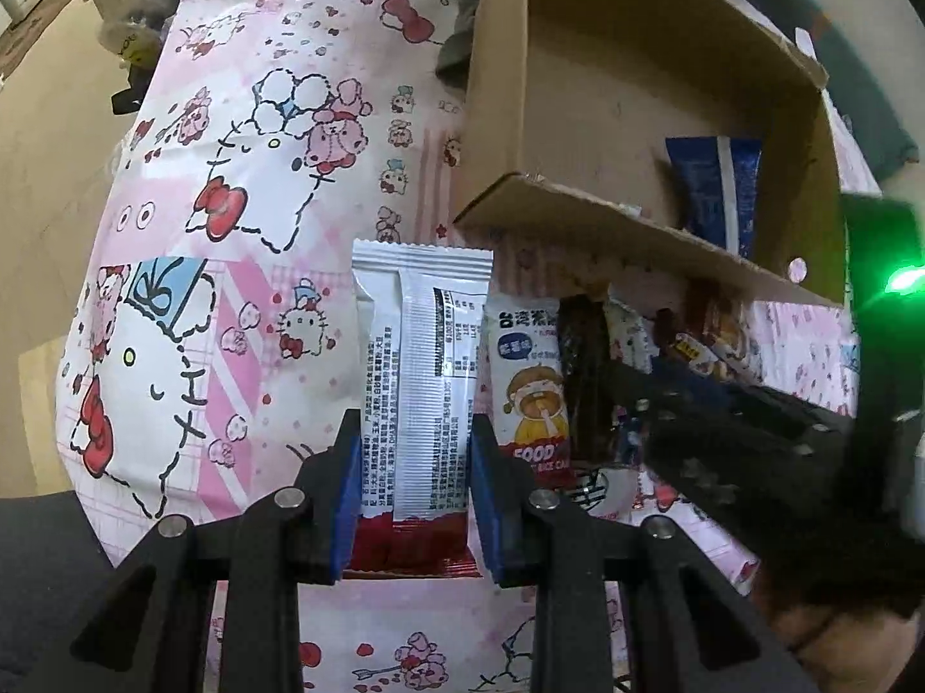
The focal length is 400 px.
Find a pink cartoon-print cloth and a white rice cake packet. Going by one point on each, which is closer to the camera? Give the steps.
Pink cartoon-print cloth: pixel (296, 125), depth ~ 21.1 cm
White rice cake packet: pixel (420, 299), depth ~ 11.3 cm
Compare the depths: 11.3 < 21.1
Answer: white rice cake packet
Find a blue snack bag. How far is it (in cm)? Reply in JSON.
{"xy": [716, 169], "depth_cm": 19.4}
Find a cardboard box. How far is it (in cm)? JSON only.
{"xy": [602, 50], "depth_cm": 21.8}
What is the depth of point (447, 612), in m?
0.160
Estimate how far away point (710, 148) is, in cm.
19.4
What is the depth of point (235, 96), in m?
0.213
